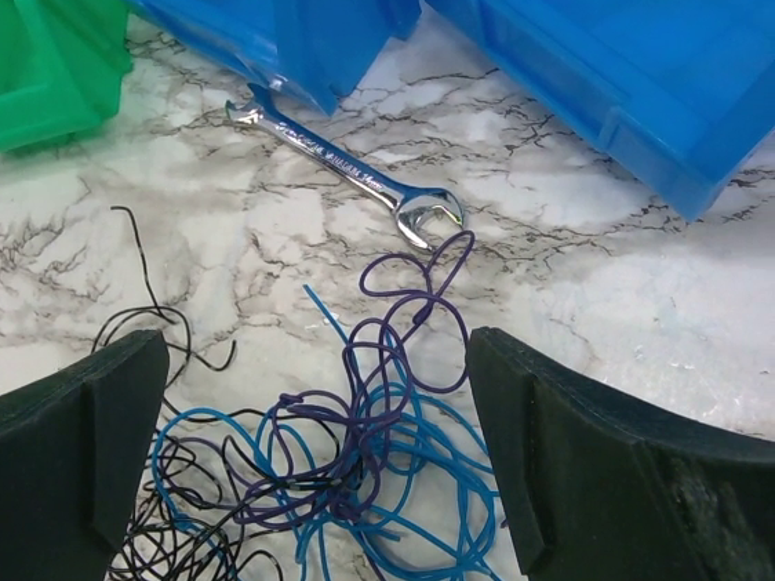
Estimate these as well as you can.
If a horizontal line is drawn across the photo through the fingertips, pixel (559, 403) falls below it.
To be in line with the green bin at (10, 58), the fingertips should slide 222mm left.
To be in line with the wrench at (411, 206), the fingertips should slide 40mm right.
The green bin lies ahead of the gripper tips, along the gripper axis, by 278mm.
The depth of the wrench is 245mm.
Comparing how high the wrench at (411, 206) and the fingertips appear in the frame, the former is higher.
